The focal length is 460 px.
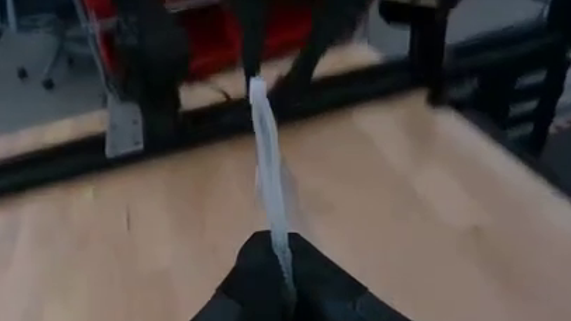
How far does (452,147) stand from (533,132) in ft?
0.922

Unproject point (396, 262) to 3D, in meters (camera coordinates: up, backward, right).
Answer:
(-0.091, -0.412, 0.097)

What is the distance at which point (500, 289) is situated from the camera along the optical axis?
0.381 metres

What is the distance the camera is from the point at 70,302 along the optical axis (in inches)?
15.88

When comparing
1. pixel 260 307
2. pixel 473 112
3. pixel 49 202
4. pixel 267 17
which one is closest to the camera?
pixel 260 307

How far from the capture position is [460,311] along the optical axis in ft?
1.201

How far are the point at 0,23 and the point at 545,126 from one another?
9.795ft

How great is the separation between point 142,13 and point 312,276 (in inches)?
18.80

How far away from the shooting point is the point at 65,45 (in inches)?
113.47

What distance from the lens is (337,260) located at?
16.47 inches

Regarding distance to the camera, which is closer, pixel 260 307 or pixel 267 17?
pixel 260 307

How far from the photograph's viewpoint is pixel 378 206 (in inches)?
18.53

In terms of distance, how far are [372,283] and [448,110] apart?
30.1 cm

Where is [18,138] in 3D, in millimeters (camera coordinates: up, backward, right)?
(35, -656, -409)

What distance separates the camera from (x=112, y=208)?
509 mm

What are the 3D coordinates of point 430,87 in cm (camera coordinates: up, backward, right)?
(9.8, -64.4, 19.3)

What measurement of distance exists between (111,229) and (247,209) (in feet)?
0.498

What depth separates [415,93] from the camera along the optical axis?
2.124ft

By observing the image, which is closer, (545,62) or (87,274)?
(87,274)

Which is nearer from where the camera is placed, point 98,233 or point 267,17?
point 267,17

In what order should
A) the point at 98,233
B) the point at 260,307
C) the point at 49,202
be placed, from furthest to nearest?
the point at 49,202 → the point at 98,233 → the point at 260,307

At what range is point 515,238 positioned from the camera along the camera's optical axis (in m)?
0.421

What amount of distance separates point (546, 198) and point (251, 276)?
1.500 feet
